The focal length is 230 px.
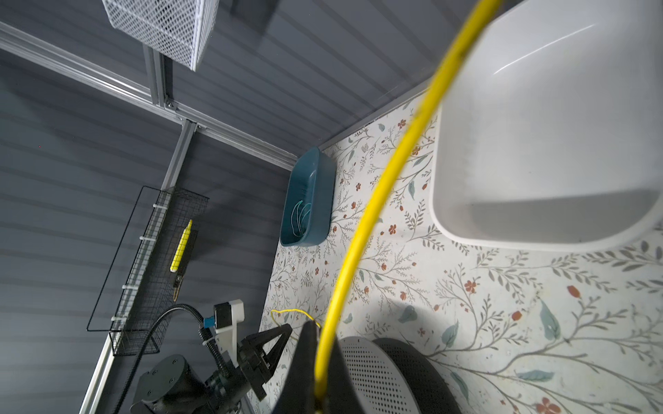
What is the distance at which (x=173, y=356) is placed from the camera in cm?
33.9

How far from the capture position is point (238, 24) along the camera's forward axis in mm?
423

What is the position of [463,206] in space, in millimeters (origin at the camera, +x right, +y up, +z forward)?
(179, -5, 287)

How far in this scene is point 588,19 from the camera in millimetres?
231

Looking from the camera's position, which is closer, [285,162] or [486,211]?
[486,211]

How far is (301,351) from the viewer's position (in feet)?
0.244

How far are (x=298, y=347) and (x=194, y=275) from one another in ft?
2.527

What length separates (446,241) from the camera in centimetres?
31.2

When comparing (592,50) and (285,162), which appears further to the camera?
(285,162)

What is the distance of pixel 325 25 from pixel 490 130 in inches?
11.87

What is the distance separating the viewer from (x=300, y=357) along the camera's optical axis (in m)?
0.072

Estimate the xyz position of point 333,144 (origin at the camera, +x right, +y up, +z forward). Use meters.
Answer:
(0.041, 0.160, 0.690)

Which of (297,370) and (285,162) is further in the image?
(285,162)

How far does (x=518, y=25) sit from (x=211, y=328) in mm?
782

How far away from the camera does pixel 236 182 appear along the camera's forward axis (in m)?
0.818

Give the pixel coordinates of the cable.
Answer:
(376, 208)

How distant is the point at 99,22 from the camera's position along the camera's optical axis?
48.2 centimetres

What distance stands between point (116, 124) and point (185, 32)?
0.546m
